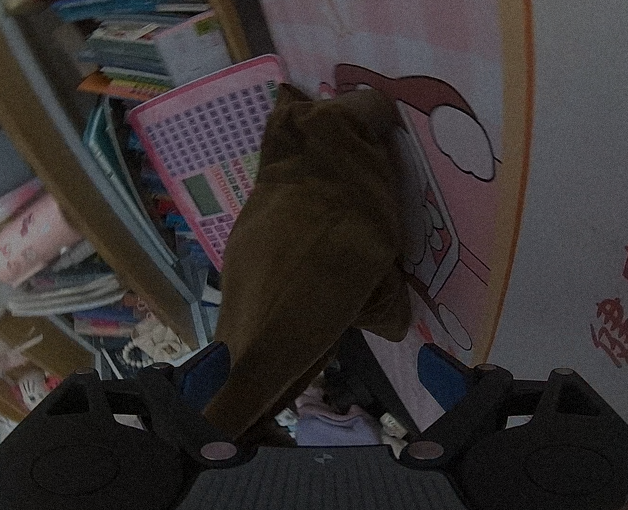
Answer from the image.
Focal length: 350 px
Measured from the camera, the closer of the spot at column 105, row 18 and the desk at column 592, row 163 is the desk at column 592, row 163.
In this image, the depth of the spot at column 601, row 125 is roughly 7.4 cm.
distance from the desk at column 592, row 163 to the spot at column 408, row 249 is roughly 20.1 cm
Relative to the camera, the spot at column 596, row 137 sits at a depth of 7.8 cm.
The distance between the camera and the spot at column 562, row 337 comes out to 13.3 cm.
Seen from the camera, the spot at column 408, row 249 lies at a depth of 28.3 cm.
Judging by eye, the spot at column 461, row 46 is 11.5 cm from the camera.
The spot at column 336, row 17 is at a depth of 19.3 cm.
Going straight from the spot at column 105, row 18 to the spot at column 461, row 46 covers 43.6 cm.
